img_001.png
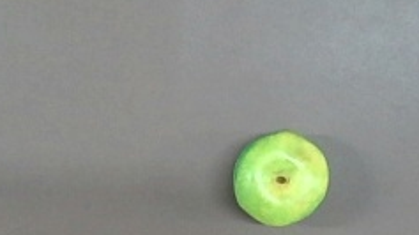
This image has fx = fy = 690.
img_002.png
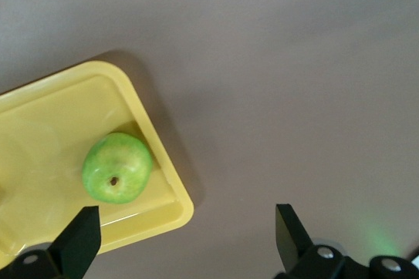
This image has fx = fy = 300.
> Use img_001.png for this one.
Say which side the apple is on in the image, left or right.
right
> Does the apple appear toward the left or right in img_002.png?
left
